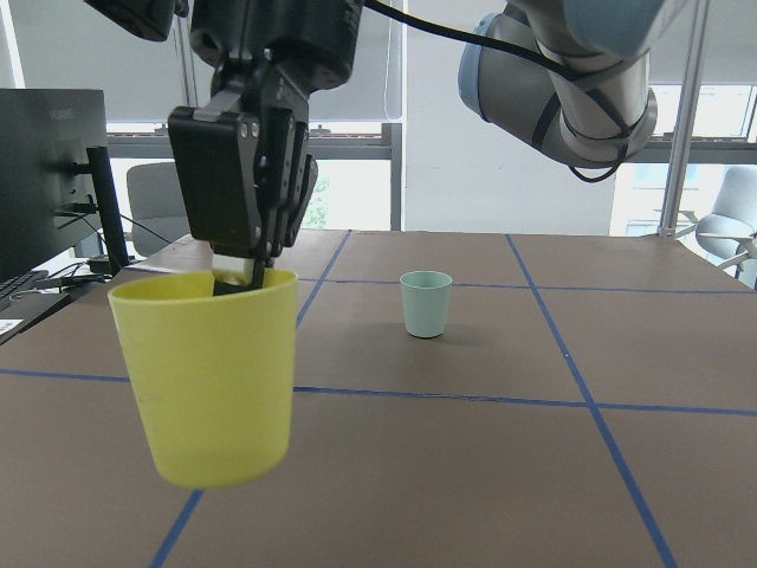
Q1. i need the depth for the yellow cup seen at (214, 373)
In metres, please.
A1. 0.246 m

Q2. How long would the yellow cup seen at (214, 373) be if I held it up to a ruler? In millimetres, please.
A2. 108 mm

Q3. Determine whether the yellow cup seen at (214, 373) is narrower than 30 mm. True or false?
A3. false

